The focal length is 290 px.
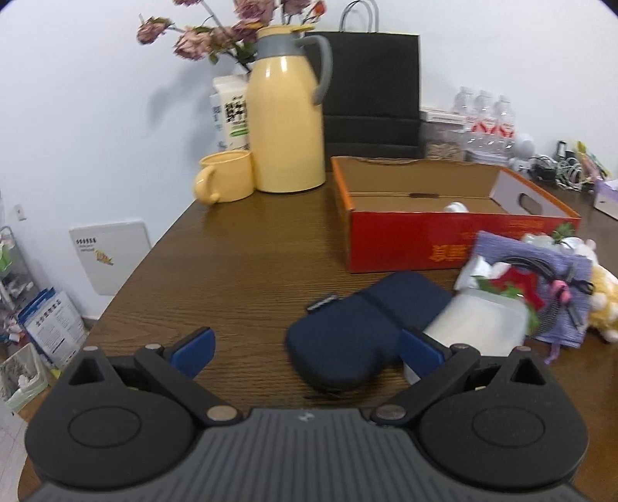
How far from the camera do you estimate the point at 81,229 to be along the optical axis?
0.867 m

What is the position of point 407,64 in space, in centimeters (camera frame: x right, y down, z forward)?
(21.4, -41.2, 48.7)

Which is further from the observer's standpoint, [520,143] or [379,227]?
[520,143]

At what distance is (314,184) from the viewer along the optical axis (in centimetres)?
52.1

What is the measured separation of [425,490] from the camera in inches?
1.37

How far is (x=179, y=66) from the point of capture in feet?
1.950

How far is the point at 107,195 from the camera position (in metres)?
0.800

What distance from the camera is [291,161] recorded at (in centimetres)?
48.3

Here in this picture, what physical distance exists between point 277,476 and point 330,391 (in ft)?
0.472

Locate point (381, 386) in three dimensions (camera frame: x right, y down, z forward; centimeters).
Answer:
(5.2, 9.1, 18.5)

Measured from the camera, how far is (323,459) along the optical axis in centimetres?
4.5

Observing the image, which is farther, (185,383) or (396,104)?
(396,104)

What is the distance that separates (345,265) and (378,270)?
1.50 inches

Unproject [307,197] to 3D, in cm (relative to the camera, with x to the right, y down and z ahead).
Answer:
(0.0, -10.4, 49.2)

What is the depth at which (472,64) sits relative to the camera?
1.791ft

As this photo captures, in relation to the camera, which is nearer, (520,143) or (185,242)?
(185,242)

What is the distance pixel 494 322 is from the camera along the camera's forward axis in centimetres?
16.2

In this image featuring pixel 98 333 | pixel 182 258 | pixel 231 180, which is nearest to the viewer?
pixel 98 333

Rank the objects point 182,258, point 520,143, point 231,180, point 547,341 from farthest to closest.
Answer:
point 520,143, point 231,180, point 182,258, point 547,341

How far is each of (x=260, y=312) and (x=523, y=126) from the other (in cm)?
88.9

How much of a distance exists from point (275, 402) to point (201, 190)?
1.187 ft

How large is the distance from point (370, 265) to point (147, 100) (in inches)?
30.60

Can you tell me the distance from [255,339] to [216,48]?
55.5 cm
